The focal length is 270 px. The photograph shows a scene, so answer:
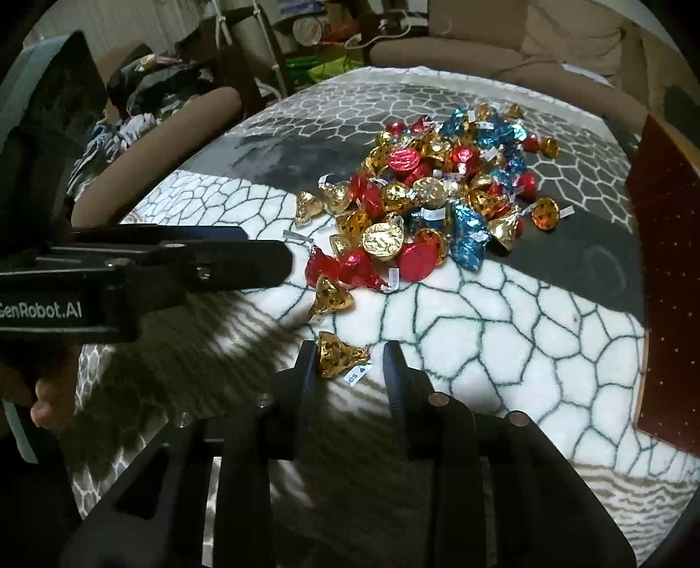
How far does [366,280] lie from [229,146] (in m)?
0.327

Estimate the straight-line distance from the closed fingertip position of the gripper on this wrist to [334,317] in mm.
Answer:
23

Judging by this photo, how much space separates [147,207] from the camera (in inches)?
11.41

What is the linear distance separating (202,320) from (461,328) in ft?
0.512

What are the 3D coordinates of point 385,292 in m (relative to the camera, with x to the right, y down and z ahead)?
(0.020, 0.006, 0.145)

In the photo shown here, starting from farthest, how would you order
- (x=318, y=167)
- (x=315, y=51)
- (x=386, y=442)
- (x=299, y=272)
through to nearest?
1. (x=315, y=51)
2. (x=318, y=167)
3. (x=299, y=272)
4. (x=386, y=442)

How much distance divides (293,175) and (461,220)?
0.161 m

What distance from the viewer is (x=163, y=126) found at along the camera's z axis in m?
0.612

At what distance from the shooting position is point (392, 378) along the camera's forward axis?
0.099 m

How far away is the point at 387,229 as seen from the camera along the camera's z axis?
0.462ft

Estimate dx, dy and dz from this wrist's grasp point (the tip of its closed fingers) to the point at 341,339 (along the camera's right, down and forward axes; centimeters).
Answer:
(-0.4, -0.8, 0.5)

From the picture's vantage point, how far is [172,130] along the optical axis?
621mm

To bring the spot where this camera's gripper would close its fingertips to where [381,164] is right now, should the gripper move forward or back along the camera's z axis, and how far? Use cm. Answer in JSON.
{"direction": "forward", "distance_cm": 6.0}

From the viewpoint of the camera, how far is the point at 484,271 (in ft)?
0.459

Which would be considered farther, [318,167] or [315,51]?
[315,51]

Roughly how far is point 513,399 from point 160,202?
0.408 meters

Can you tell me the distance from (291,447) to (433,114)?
345 millimetres

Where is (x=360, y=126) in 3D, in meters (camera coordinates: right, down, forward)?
(0.015, -0.180, 0.275)

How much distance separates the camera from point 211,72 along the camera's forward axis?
2.413ft

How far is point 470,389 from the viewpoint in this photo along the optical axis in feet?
0.351

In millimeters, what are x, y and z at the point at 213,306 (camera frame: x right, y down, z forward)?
(-89, 16, 163)

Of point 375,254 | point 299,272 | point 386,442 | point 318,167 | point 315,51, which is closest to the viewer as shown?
point 386,442

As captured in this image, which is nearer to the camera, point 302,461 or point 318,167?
point 302,461

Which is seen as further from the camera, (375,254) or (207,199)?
(207,199)

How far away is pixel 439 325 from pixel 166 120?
100.5 cm

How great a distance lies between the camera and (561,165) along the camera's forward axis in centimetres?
18.5

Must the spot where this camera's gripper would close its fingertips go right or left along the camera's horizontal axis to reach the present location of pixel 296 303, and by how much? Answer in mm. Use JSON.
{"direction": "left", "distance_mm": 30}
